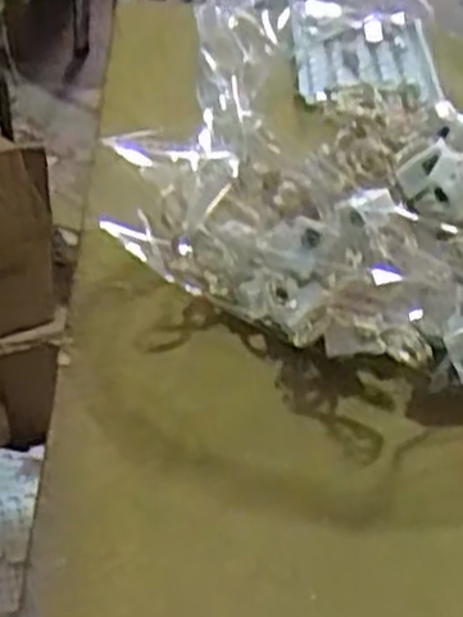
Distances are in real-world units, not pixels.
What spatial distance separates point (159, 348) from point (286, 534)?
0.11 metres

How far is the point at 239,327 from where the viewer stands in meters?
0.44

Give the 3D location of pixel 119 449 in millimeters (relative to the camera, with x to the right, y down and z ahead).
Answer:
(-45, 58, 383)

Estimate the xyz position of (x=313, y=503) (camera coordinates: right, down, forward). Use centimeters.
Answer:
(3.3, 7.8, 37.1)

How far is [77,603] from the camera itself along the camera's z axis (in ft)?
1.08

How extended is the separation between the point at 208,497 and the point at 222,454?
0.02m

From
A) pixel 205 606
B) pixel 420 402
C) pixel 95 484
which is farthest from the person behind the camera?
pixel 420 402

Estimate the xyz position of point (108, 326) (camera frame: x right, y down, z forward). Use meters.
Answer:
(-0.056, 0.009, 0.433)

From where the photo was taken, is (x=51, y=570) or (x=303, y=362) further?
(x=303, y=362)

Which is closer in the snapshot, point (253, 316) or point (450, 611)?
point (450, 611)

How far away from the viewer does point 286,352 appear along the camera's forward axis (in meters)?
0.43

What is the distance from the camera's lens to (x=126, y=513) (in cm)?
35.9

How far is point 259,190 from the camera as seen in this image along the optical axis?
47.0 cm

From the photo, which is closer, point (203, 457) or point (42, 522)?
point (42, 522)

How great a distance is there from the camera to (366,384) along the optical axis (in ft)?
1.39

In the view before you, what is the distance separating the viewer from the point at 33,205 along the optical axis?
1.26 meters

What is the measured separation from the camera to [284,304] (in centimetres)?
43.2

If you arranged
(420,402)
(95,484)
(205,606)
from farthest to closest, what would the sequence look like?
(420,402) → (95,484) → (205,606)

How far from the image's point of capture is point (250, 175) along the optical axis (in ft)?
1.50

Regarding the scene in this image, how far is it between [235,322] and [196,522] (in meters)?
0.11

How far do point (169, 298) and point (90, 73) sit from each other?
165.4 cm

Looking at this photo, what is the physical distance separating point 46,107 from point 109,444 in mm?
1521

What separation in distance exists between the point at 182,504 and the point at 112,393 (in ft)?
0.21
